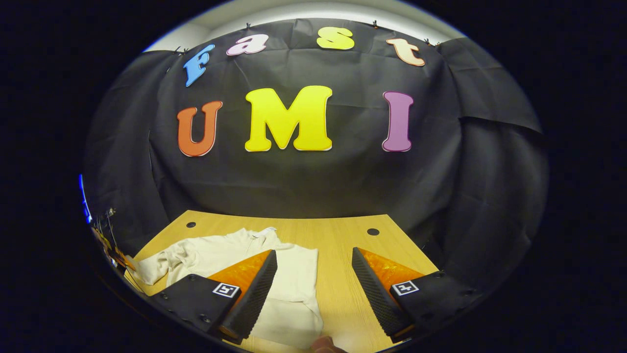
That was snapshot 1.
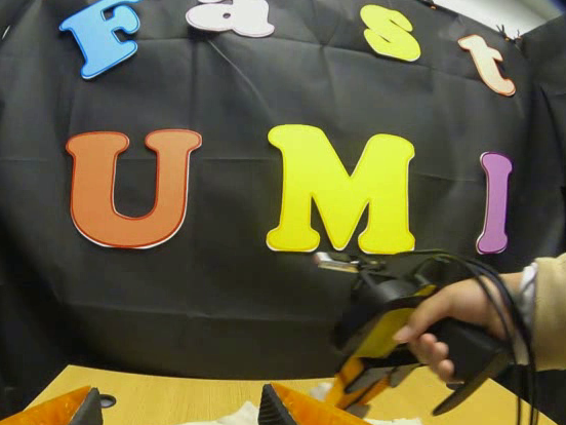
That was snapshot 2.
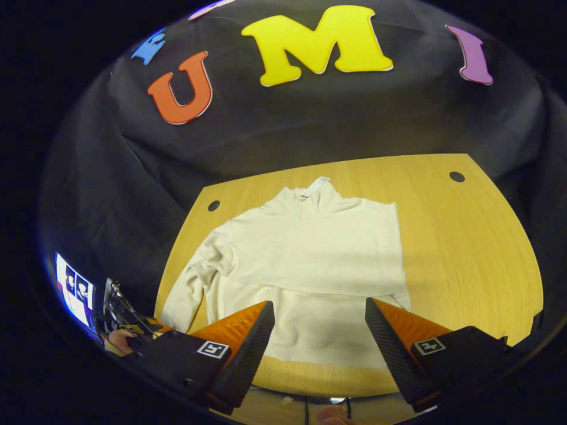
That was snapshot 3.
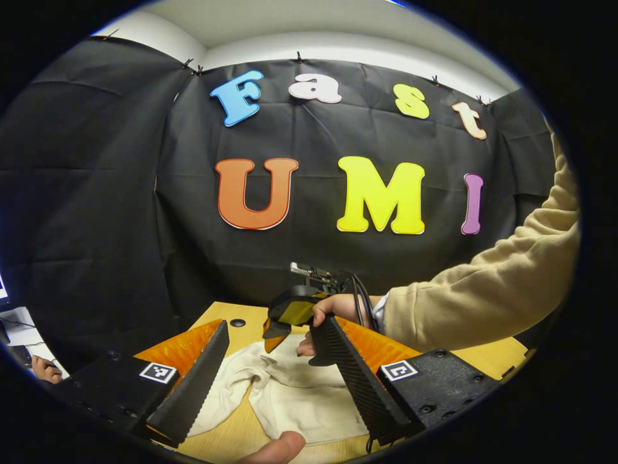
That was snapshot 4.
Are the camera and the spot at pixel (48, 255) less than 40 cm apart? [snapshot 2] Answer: no
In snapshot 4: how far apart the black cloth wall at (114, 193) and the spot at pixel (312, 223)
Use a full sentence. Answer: The vector from the black cloth wall at (114, 193) to the spot at pixel (312, 223) has a length of 71.1 cm.
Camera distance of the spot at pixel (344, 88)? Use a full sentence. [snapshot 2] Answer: The camera is separated from the spot at pixel (344, 88) by 73.4 cm.
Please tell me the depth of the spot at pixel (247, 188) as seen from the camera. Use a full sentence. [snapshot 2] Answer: The camera sees the spot at pixel (247, 188) at a depth of 66.6 cm.
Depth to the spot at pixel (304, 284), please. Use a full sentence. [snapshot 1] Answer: By my estimate, the spot at pixel (304, 284) is 35.0 cm from the camera.
